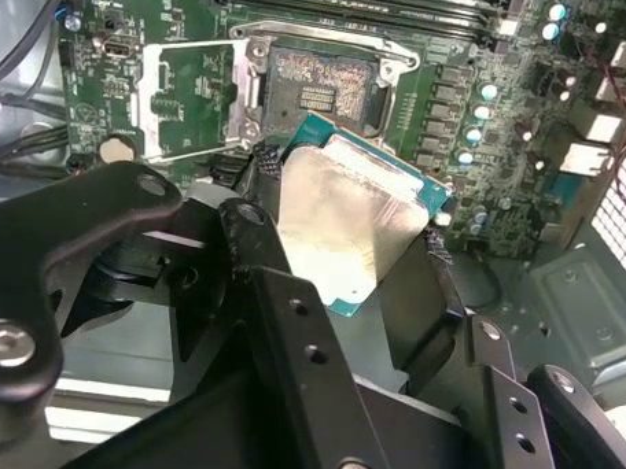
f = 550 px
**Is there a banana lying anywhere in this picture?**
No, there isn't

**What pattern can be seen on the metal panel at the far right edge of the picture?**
A grid of small holes

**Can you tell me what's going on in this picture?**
A black robotic gripper is holding a computer processor near an open socket on a green motherboard inside a metal case.

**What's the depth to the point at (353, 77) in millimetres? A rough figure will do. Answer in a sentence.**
Measured from the camera, the point at (353, 77) is 300 millimeters away.

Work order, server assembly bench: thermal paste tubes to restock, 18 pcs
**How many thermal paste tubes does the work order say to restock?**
18 pcs

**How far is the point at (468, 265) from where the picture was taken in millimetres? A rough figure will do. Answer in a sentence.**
From the lens, the point at (468, 265) is about 359 millimeters away.

